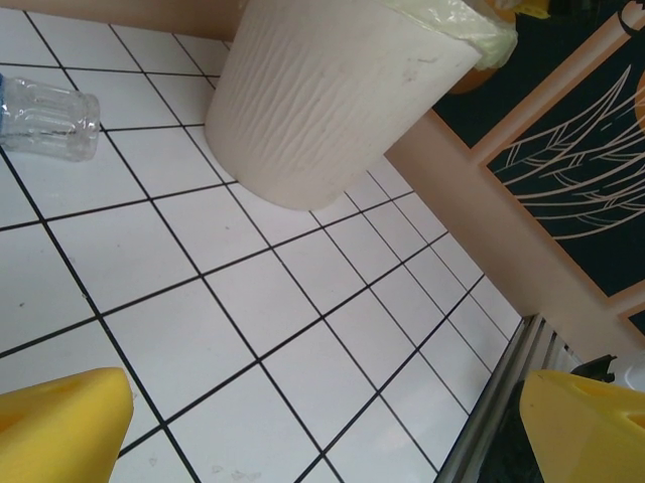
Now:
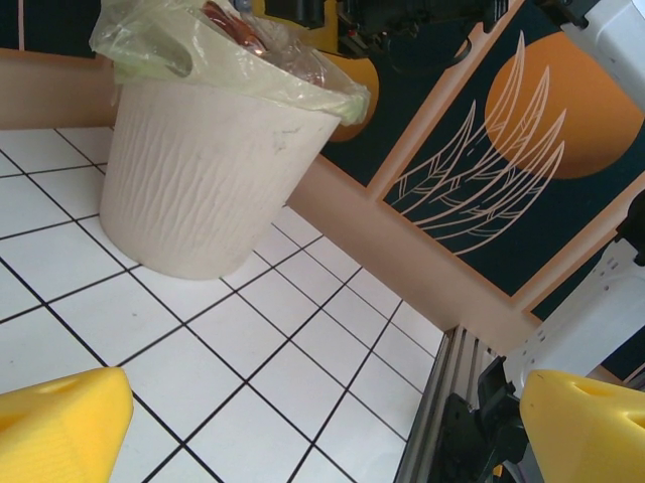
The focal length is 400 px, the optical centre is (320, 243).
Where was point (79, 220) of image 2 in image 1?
[186, 127]
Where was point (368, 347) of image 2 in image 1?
[443, 313]
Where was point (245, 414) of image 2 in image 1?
[318, 347]
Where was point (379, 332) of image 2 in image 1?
[456, 301]
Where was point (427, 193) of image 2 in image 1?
[540, 166]
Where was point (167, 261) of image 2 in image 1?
[264, 182]
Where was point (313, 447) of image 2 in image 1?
[378, 396]
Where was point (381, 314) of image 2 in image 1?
[461, 284]
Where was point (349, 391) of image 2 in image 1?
[419, 352]
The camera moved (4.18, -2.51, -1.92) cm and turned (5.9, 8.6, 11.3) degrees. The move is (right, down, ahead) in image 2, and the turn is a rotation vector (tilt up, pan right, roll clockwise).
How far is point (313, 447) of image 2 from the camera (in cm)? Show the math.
Same point in image 1: (378, 396)
Lens distortion: small
With the camera's turn undone = (378, 396) rotated by (-5.9, -8.6, -11.3) degrees = (353, 433)
Shift in x = 353 - 313 = 40 px
Pixels from centre = 353 - 320 = 33 px
Depth = (focal length * move right - pixels from centre * move ahead) / shift = (400 * 4.18 - 33 * (-1.92)) / 40 = (1672 - (-63.36)) / 40 = 1735.36 / 40 = 43.4 cm
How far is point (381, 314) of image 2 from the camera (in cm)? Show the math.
Same point in image 1: (461, 284)
Lens distortion: small
With the camera's turn undone = (461, 284) rotated by (-5.9, -8.6, -11.3) degrees = (407, 301)
Shift in x = 407 - 381 = 26 px
Pixels from centre = 407 - 320 = 87 px
Depth = (focal length * move right - pixels from centre * move ahead) / shift = (400 * 4.18 - 87 * (-1.92)) / 26 = (1672 - (-167.04)) / 26 = 1839.04 / 26 = 70.7 cm
